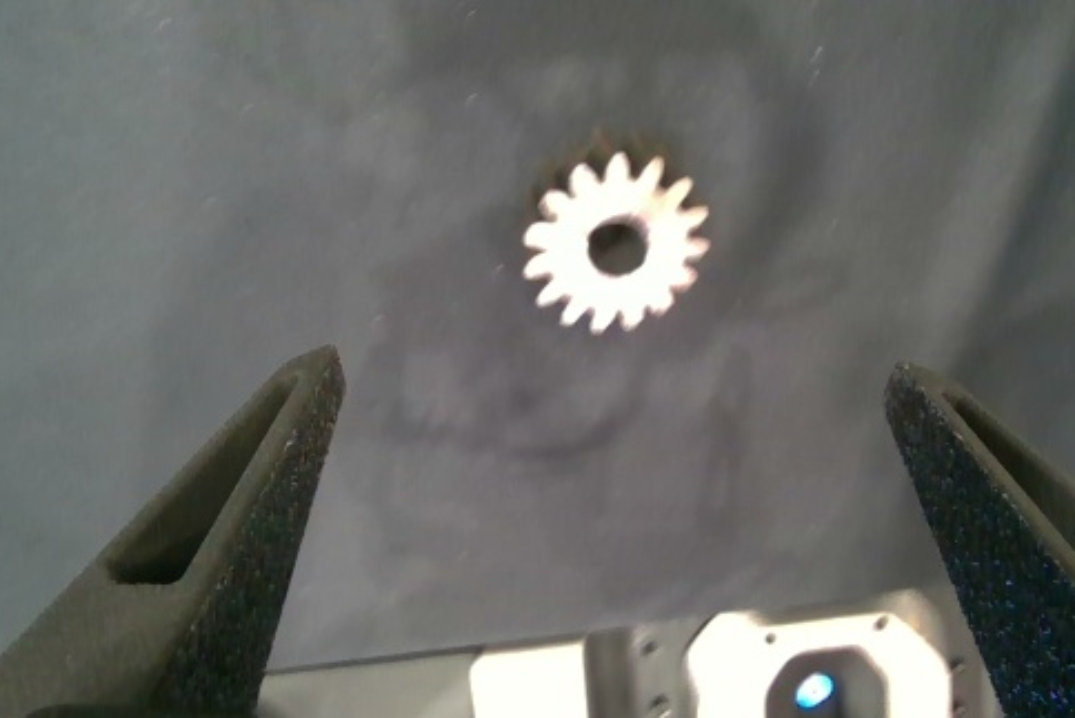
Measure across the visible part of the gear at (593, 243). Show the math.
Physical size ≈ 4.1 cm
Edge pixels: (525, 243), (707, 243)
Size in pixels = 707 - 525 = 182 px
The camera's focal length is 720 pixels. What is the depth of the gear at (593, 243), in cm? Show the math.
Depth = focal length × physical size / size in pixels = 720 × 4.1 / 182 = 16.2 cm
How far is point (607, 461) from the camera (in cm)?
23.0
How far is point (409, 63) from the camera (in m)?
0.157
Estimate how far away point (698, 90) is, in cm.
16.6
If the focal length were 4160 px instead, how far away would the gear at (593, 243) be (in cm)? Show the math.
Depth = focal length × physical size / size in pixels = 4160 × 4.1 / 182 = 93.7 cm
